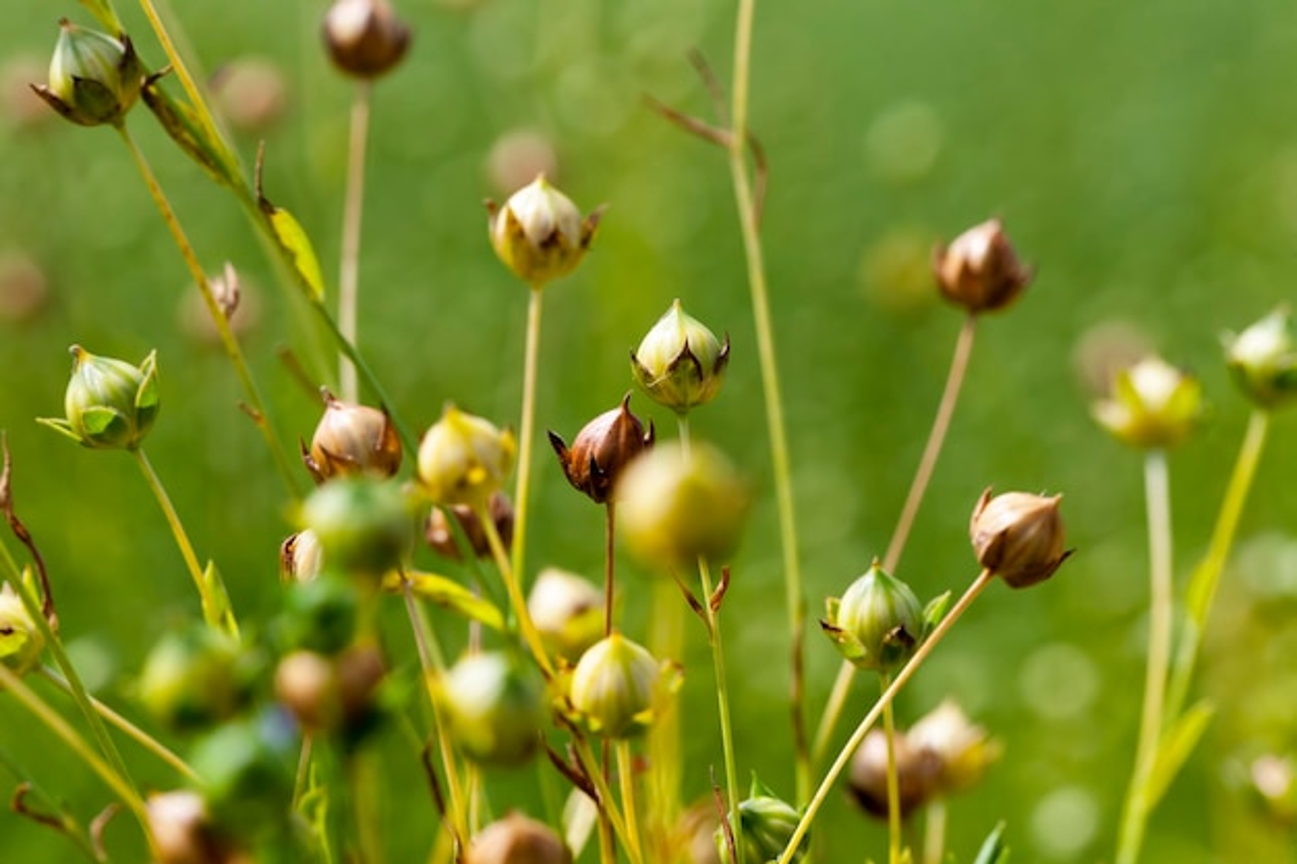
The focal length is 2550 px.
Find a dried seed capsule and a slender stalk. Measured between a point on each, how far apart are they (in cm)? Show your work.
Dried seed capsule: at (541, 233), depth ≈ 19.4 cm
Slender stalk: at (906, 519), depth ≈ 21.2 cm
Difference in the image plane ≈ 3.7 cm
Depth difference = 21.2 - 19.4 = 1.8 cm
Distance = sqrt(difference in the image plane^2 + depth difference^2) = sqrt(3.7^2 + 1.8^2) = 4.1 cm
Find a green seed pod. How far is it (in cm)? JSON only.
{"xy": [682, 506], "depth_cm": 13.4}
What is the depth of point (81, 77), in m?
0.19
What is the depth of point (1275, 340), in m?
0.22
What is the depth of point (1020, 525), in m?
0.18
